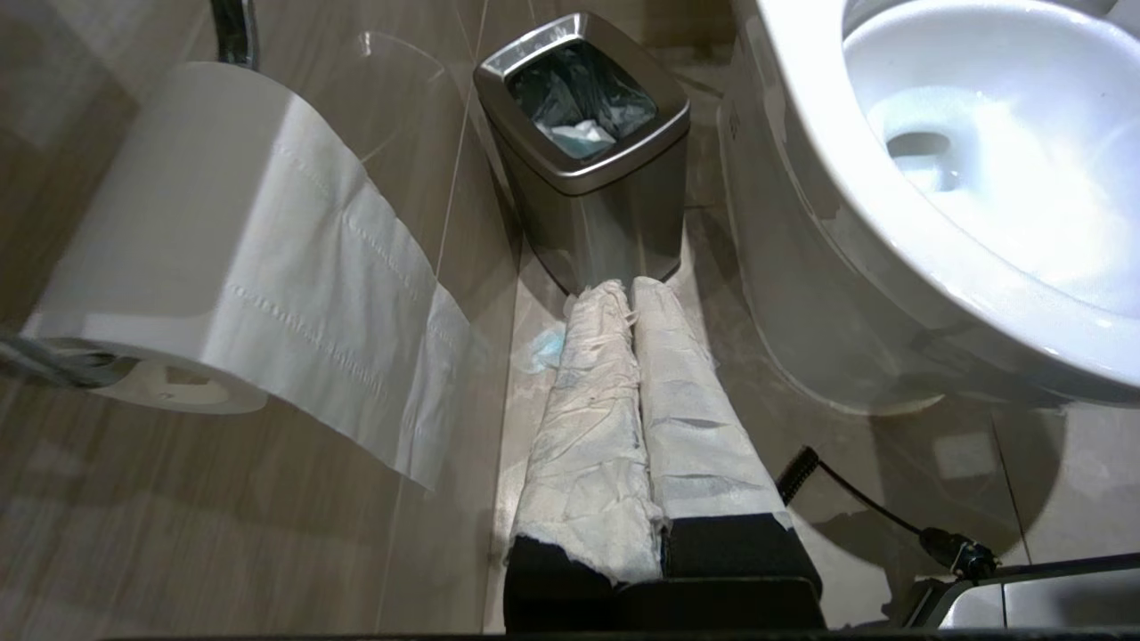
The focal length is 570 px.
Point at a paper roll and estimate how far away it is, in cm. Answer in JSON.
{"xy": [223, 249], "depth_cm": 17.1}
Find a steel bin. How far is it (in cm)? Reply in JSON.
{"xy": [588, 169], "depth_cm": 56.9}
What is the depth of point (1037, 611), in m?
0.405
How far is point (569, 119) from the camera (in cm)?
76.3
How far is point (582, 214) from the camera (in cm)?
62.9
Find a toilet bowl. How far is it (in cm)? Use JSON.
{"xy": [980, 151], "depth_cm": 57.8}
